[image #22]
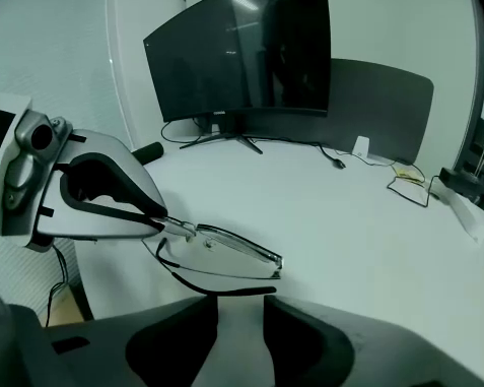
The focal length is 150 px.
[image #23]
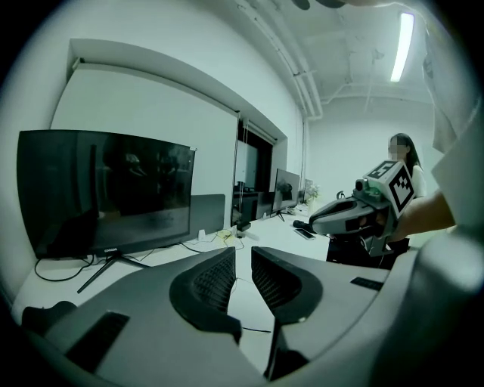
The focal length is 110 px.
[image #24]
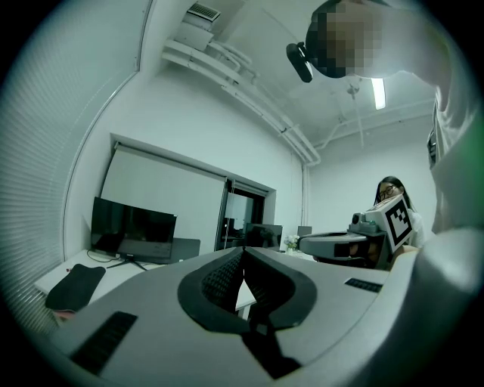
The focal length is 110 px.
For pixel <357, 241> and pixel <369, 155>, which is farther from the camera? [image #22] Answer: pixel <369, 155>
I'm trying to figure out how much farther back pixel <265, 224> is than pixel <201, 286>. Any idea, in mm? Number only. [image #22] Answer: 67
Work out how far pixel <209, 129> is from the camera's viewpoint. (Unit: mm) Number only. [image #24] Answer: 1345
